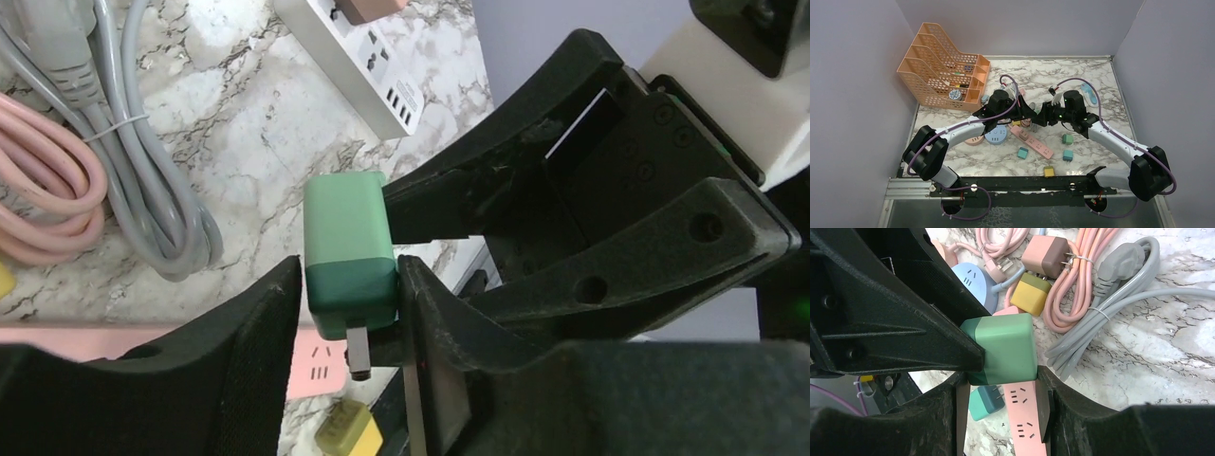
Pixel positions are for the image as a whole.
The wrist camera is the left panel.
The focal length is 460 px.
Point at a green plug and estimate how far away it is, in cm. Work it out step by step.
Location: (346, 234)
Edges: (344, 173), (357, 375)
Size in the image = √((357 − 344)² + (375 − 173)²) = 202 px
Physical size ≈ 6.3 cm
Depth = focal length × physical size / size in the image = 460 × 6.3 / 202 = 14.3 cm
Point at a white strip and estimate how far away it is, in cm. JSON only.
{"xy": [374, 66], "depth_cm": 36.3}
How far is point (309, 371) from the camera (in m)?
0.30
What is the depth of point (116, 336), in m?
0.21
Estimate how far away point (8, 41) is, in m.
0.19
